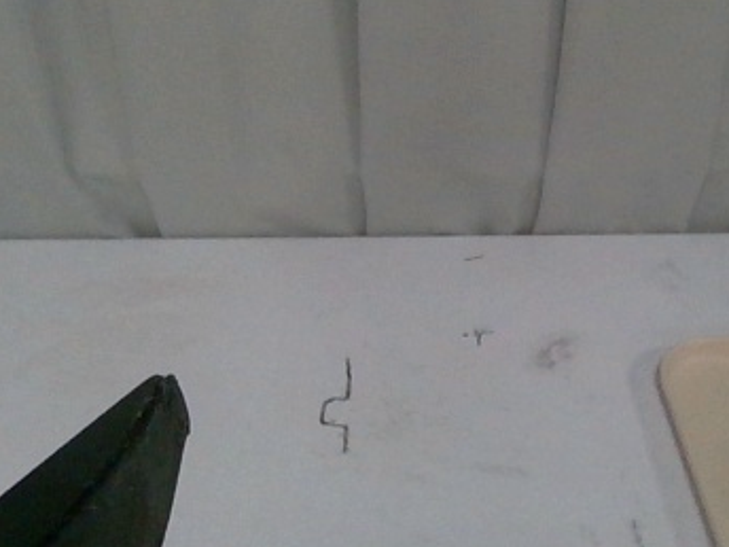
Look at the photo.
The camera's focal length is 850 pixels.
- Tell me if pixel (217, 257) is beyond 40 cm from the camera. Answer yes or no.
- yes
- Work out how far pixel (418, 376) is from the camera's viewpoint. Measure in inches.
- The depth is 19.0 in.
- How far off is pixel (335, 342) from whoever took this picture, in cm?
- The camera is 51.0 cm from pixel (335, 342).
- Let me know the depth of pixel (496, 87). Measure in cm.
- 50.0 cm.
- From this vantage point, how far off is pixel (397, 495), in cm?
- 41.4 cm or so.
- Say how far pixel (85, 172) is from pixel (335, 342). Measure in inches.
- About 8.0 in.
